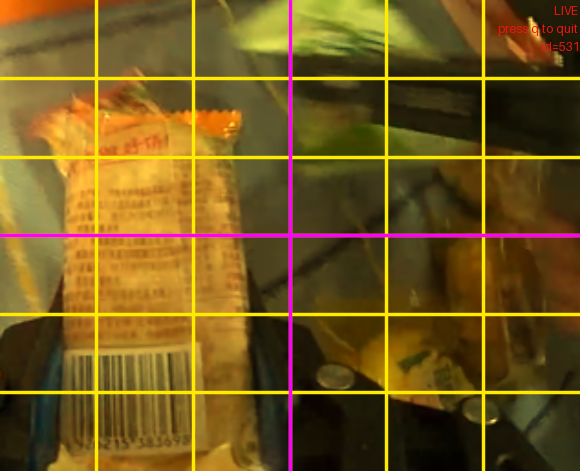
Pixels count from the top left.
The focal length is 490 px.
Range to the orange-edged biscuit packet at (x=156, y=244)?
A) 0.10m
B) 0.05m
A
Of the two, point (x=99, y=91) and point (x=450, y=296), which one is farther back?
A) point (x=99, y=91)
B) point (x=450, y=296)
B
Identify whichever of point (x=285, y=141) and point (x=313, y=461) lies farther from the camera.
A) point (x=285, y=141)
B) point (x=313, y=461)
A
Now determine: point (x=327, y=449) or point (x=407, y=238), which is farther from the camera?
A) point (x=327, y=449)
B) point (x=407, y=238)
B
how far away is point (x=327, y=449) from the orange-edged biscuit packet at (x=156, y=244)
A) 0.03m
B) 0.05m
B
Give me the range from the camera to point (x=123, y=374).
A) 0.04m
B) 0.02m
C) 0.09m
C
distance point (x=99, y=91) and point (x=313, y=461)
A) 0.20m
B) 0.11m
A
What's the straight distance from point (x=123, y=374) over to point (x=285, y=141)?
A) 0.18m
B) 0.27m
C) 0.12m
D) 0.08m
A
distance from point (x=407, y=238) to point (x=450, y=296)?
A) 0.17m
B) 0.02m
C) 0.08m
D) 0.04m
D
